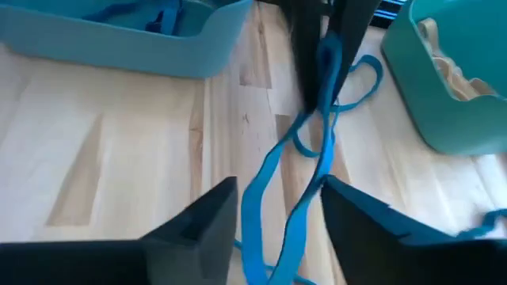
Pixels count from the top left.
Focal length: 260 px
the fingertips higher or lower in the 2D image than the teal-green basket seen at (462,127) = lower
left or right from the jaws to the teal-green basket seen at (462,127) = right
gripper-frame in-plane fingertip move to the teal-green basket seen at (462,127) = right by 0.24m and down by 0.04m
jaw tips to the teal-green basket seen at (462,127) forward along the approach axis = 0.21m
